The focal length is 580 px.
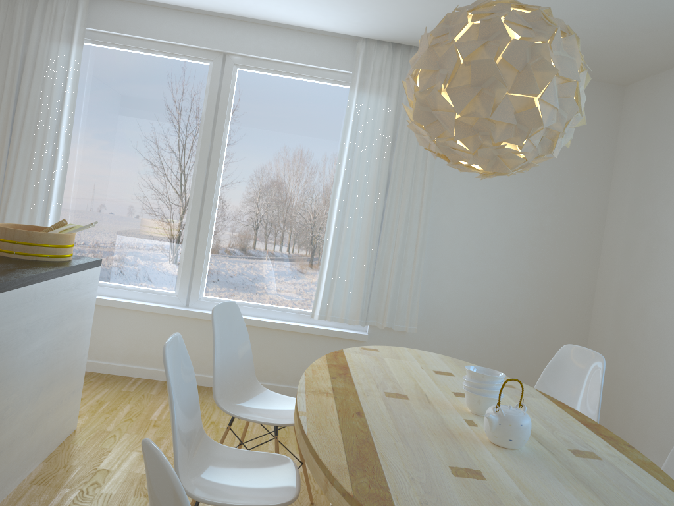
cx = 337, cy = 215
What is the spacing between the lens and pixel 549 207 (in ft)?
14.6

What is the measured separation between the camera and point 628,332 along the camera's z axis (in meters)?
3.98

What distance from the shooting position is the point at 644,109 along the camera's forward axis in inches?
165

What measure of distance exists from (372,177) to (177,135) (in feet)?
4.89

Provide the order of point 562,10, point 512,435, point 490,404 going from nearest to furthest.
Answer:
point 512,435, point 490,404, point 562,10

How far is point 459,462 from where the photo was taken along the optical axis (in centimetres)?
167

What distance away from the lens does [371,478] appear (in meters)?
1.47

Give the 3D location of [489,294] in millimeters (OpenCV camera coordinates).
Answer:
(1160, 598, 4433)

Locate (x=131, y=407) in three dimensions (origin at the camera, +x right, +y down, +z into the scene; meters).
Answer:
(-1.29, 1.20, 3.66)

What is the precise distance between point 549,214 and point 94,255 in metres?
3.45

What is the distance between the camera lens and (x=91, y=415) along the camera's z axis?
11.3ft

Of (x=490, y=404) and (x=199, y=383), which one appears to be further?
(x=199, y=383)

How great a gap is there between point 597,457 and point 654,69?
3.09 metres

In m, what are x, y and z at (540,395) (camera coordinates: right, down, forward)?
(0.89, 0.79, 2.56)

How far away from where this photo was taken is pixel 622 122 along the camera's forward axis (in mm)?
4468

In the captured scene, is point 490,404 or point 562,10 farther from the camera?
point 562,10

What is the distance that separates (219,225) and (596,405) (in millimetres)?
2787

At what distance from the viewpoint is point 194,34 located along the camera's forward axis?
427 cm

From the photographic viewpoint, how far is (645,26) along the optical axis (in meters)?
3.31

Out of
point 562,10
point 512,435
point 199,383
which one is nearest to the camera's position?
point 512,435

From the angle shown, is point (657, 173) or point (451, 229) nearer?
point (657, 173)

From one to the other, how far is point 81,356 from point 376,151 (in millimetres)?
2366

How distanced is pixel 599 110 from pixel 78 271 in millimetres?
3828
